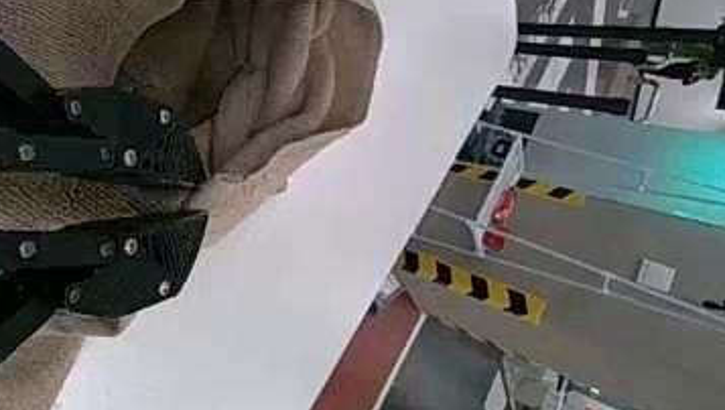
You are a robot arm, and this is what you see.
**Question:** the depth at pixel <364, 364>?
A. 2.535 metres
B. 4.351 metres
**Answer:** A.

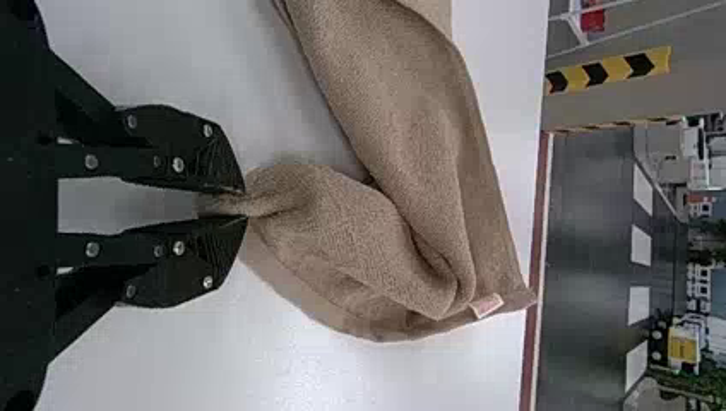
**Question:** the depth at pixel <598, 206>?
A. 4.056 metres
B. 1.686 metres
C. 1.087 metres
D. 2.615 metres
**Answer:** A.

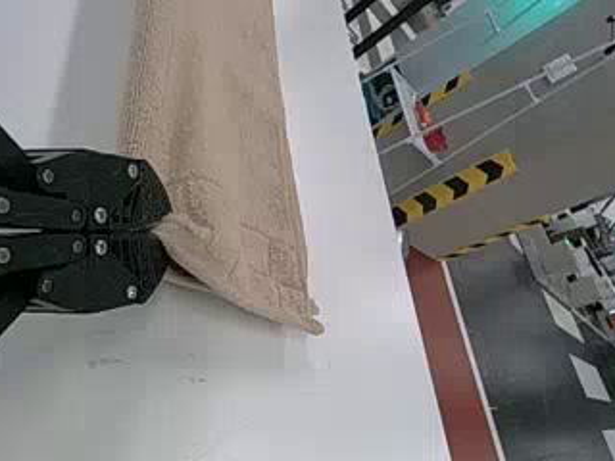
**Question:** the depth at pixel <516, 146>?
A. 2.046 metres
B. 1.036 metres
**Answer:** A.

